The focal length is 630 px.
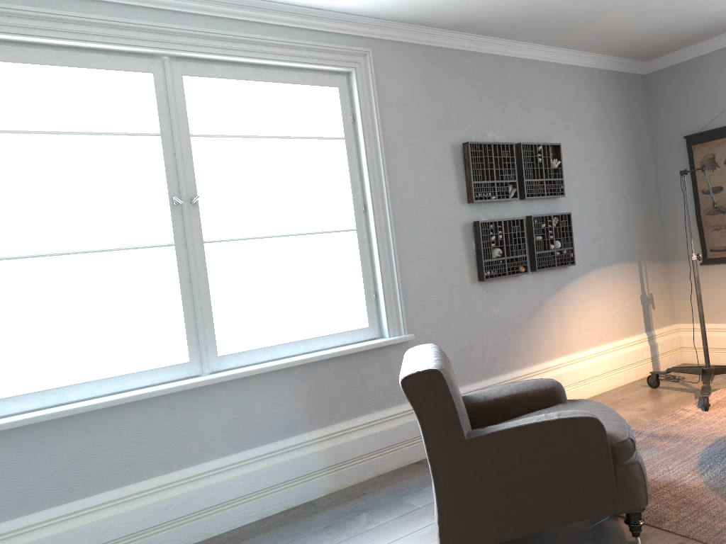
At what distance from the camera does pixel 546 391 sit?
10.0 feet

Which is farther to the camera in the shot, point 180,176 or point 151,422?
point 180,176

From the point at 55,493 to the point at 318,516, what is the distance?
1.23m

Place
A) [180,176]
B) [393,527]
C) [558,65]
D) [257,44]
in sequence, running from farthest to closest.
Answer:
1. [558,65]
2. [257,44]
3. [180,176]
4. [393,527]

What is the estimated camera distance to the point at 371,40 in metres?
3.95

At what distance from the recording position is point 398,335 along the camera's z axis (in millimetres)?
3875

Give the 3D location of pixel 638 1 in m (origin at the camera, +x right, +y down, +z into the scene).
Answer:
(1.81, -1.76, 4.14)

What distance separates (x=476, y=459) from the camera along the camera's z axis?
245 centimetres

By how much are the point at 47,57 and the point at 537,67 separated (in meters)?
3.48

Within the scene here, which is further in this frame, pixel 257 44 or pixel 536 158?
pixel 536 158

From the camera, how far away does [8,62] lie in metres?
2.80

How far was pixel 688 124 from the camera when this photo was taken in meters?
5.48

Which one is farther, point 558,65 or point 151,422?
point 558,65

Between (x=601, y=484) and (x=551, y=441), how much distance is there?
246 millimetres

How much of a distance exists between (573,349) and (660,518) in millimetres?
2300

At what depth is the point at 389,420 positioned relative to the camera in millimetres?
3787

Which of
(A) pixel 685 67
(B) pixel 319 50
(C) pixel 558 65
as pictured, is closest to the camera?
(B) pixel 319 50

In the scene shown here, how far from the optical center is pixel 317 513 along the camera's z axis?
3.22 metres

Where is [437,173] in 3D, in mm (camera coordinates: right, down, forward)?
(498, -627, 4190)

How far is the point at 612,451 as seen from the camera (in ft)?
7.97

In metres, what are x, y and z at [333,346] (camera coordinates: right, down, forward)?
(-0.17, 0.46, 3.67)

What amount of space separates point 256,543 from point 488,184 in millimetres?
2722

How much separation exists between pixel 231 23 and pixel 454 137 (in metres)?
1.67
